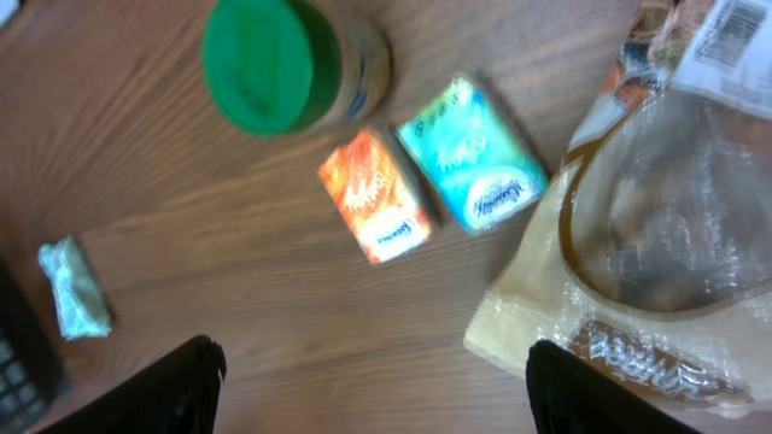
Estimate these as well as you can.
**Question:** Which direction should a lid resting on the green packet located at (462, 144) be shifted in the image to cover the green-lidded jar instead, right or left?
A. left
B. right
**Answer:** A

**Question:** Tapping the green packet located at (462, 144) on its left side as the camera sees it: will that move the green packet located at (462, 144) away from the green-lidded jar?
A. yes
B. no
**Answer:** A

